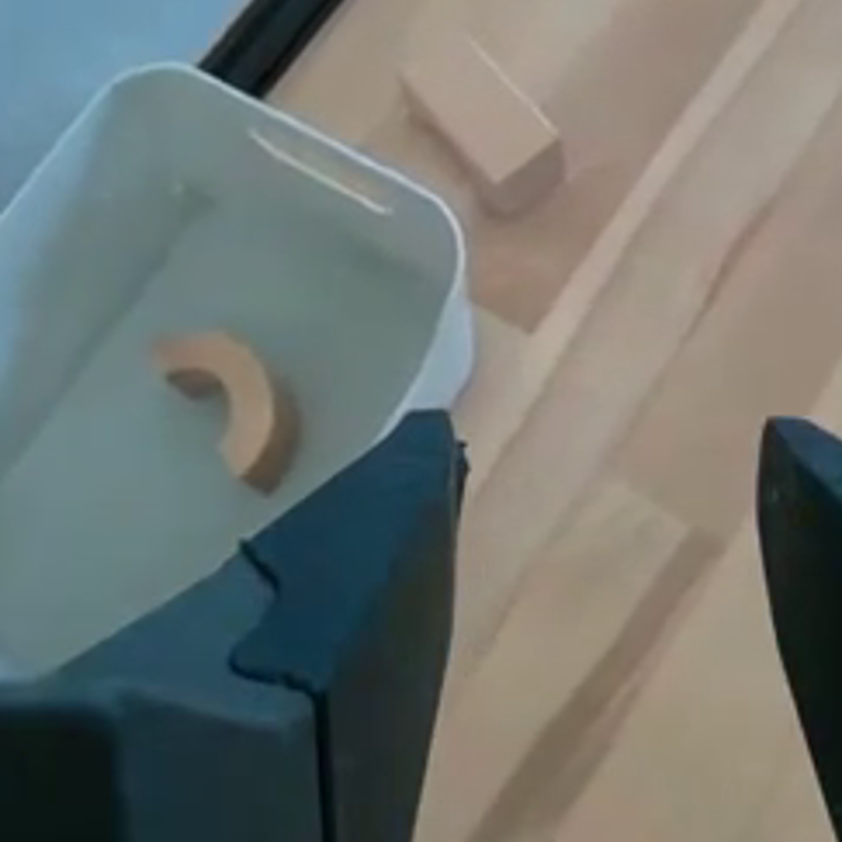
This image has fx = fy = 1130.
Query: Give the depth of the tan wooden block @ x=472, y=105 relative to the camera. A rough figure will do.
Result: Estimated at 404 millimeters.
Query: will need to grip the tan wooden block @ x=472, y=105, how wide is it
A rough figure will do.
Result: About 33 millimeters across.
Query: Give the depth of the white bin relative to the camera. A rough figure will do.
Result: I'd say 396 millimeters.
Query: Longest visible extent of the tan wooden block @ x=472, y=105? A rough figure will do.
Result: Roughly 66 millimeters at its longest.
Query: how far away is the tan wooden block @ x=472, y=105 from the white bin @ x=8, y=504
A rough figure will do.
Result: About 217 millimeters, straight-line.
